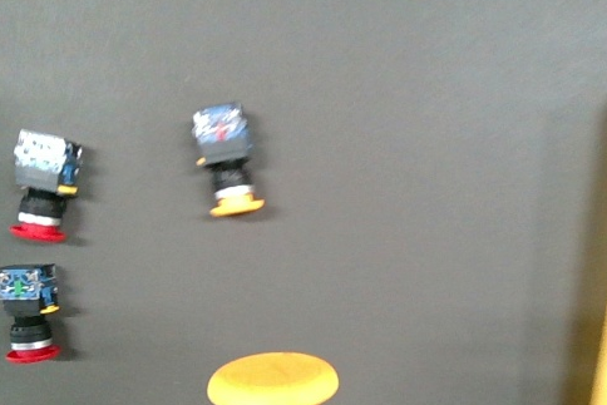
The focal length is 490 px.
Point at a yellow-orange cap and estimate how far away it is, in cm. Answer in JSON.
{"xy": [275, 388], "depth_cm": 13.2}
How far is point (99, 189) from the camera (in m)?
0.38
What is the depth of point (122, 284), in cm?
39.5
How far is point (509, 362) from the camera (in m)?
0.41
